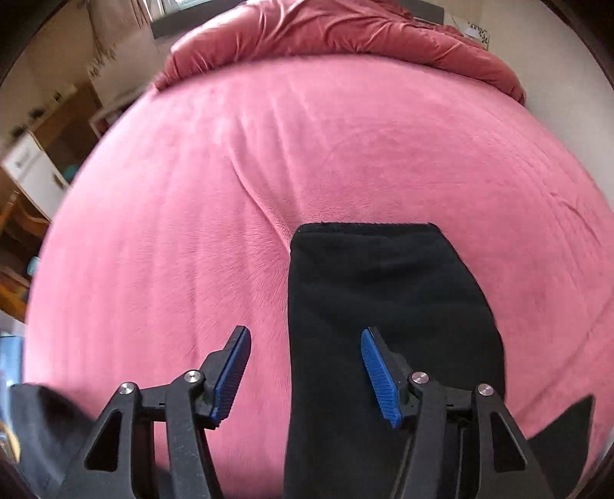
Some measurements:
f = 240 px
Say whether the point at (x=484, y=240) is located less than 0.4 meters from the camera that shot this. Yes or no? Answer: Yes
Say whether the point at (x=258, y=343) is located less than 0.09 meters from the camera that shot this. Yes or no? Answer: No
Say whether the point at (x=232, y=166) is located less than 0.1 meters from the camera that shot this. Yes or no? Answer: No
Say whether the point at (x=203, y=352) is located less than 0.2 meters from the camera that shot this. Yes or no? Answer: Yes
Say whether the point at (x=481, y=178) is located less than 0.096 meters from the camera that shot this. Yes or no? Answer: No
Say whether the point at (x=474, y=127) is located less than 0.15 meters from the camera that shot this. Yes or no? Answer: No
